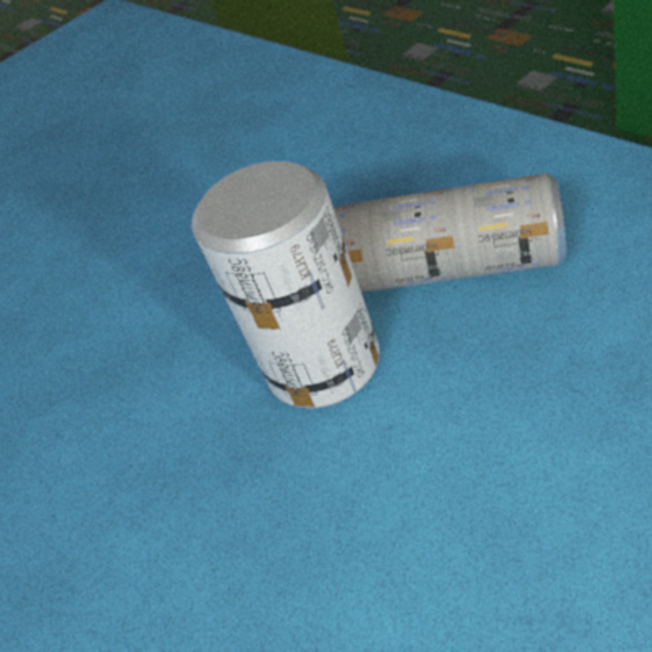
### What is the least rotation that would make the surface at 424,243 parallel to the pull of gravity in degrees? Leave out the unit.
33

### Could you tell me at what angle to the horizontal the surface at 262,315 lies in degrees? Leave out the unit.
90

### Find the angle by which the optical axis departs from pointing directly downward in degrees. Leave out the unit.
47

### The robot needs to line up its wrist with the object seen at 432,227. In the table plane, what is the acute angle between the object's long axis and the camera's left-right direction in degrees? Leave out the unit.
5

